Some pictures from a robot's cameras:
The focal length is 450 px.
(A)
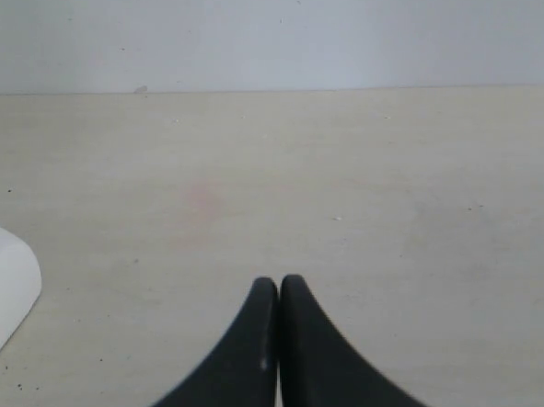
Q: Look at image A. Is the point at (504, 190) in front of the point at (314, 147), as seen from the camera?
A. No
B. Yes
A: B
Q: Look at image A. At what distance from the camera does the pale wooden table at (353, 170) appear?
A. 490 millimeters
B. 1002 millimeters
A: A
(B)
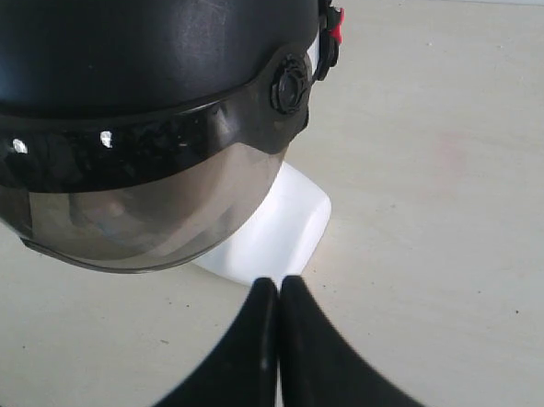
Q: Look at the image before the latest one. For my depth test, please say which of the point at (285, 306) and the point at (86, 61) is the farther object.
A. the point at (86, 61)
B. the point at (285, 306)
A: A
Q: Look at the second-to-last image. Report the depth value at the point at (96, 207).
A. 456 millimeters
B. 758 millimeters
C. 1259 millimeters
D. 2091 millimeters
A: A
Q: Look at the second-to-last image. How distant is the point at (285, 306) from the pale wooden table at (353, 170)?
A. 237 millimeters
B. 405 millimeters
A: B
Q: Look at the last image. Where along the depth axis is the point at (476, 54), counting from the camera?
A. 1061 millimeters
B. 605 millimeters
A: B
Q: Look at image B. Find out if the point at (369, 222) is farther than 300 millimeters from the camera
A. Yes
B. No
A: A
